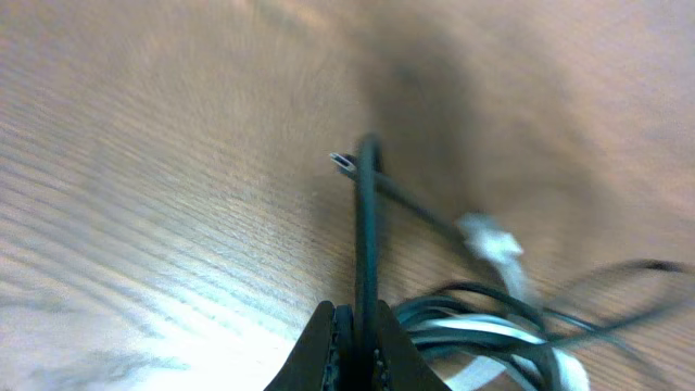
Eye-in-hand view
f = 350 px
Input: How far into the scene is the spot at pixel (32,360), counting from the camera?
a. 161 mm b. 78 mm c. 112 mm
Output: a. 161 mm
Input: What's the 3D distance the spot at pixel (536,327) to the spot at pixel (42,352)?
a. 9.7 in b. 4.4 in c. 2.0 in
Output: a. 9.7 in
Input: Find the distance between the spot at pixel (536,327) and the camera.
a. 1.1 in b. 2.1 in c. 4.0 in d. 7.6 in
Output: d. 7.6 in
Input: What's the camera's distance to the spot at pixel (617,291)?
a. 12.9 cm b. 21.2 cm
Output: b. 21.2 cm
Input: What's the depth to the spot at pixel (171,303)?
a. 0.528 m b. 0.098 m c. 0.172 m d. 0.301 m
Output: c. 0.172 m
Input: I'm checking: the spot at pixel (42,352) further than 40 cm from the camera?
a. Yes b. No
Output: b. No
